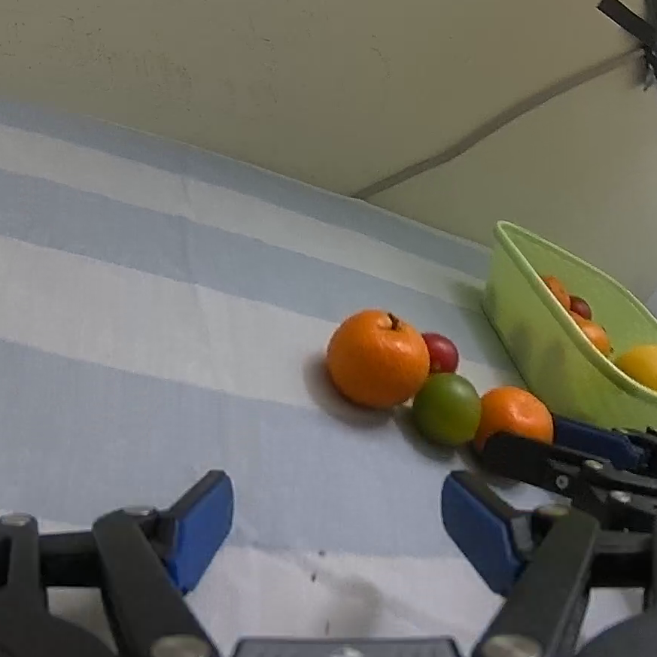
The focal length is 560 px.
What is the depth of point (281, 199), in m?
0.369
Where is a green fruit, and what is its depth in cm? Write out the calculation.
Pixel: (446, 412)
Endpoints: (432, 440), (464, 377)
Apparent size = sqrt((464 - 432)^2 + (440 - 377)^2) = 71 px
Real size: about 3.0 cm
Distance from the camera = focal length * real size / apparent size = 560 * 3.0 / 71 = 23.7 cm
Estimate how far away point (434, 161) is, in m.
0.449
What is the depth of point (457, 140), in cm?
43.9
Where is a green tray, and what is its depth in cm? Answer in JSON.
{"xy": [559, 363], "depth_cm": 29.8}
